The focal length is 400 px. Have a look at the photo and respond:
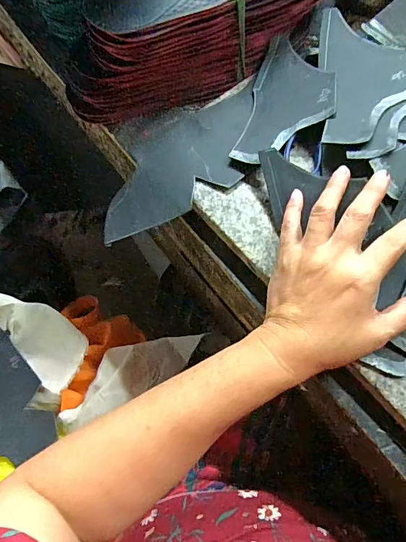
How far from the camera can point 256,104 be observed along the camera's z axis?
39.9 centimetres

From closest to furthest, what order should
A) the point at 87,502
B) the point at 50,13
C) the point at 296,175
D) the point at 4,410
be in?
the point at 87,502 < the point at 296,175 < the point at 50,13 < the point at 4,410

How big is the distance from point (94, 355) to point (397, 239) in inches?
16.20

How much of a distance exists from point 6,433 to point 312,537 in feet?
1.161

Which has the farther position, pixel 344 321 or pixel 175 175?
pixel 175 175

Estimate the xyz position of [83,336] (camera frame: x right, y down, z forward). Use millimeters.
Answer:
(-162, 89, 546)

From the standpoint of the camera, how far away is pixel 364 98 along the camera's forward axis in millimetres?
365

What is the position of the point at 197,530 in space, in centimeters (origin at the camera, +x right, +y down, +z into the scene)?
(-0.5, 22.4, 34.6)

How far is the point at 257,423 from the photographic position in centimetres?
50.7

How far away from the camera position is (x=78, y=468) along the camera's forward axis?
27.6 centimetres

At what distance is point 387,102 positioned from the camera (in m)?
0.357

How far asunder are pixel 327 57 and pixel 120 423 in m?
0.378

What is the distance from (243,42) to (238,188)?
0.498ft

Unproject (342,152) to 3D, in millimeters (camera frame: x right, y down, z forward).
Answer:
(118, -100, 340)

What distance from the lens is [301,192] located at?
0.340m

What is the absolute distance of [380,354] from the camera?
31.0cm

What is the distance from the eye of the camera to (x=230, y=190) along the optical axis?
1.215ft

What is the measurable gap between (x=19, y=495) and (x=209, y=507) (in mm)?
179

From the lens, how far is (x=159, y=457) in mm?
283

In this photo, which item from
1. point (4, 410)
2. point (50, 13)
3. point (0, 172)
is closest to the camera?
point (50, 13)

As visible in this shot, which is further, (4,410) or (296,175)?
(4,410)

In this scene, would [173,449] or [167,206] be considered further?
[167,206]

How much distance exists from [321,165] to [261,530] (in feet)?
1.063
